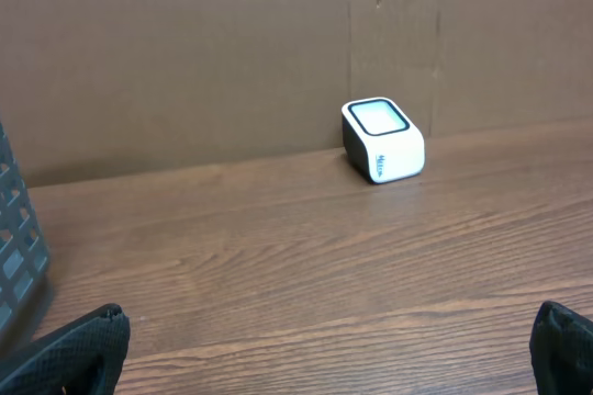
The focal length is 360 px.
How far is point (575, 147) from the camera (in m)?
0.565
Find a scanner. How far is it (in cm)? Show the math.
Location: (382, 139)
Endpoints: (344, 146), (421, 133)
Size in the image = √((421 − 344)² + (146 − 133)²) = 78 px
Real size ≈ 11.5 cm
Distance from the camera = focal length × real size / size in the image = 360 × 11.5 / 78 = 53.1 cm
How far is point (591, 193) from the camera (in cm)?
44.8
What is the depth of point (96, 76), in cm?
53.6
